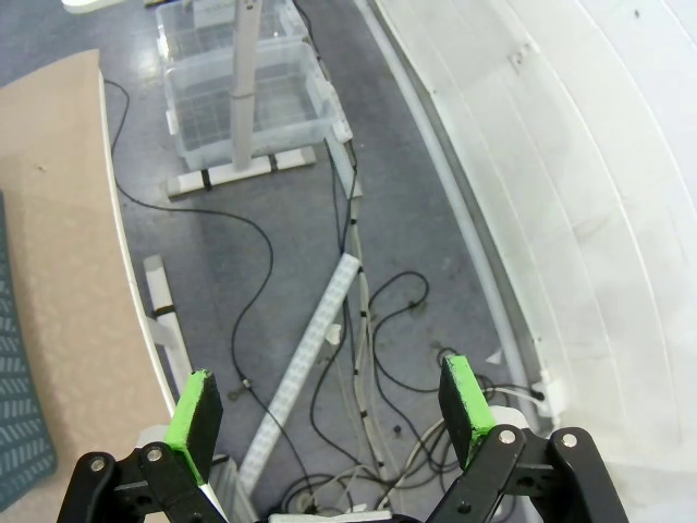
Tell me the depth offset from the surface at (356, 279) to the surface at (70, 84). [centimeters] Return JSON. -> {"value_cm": -94}
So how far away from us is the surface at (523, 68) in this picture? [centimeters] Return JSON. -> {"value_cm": 96}
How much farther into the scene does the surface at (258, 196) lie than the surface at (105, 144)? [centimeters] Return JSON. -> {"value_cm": 92}
